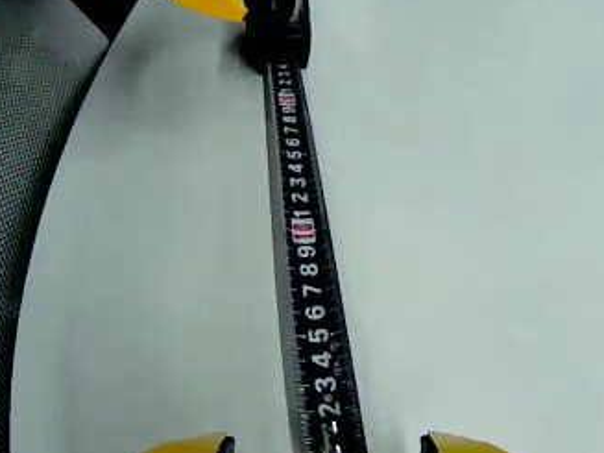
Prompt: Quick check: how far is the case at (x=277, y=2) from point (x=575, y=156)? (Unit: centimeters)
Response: 22.1 cm

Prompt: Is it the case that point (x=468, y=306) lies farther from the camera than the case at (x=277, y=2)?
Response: no

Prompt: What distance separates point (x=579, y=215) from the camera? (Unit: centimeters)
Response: 18.6 cm

